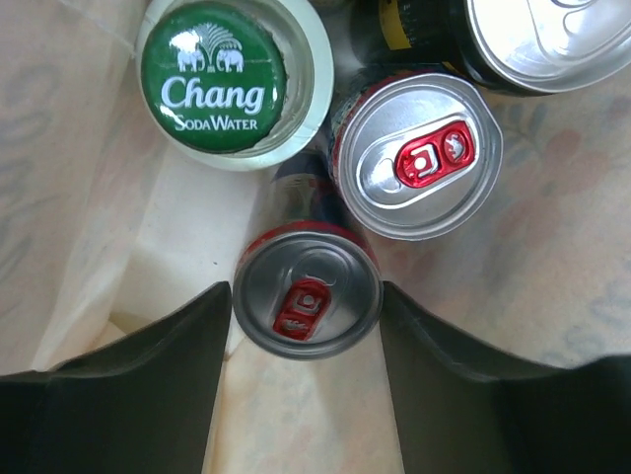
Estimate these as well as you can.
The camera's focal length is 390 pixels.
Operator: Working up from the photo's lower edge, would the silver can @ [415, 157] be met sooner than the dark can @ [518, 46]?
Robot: yes
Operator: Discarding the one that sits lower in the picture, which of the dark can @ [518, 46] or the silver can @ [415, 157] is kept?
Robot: the dark can
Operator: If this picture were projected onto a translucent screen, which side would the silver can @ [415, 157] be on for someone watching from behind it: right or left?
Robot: left
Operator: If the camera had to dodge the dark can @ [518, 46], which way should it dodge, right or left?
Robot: left
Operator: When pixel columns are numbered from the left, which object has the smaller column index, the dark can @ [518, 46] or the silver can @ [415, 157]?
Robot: the silver can
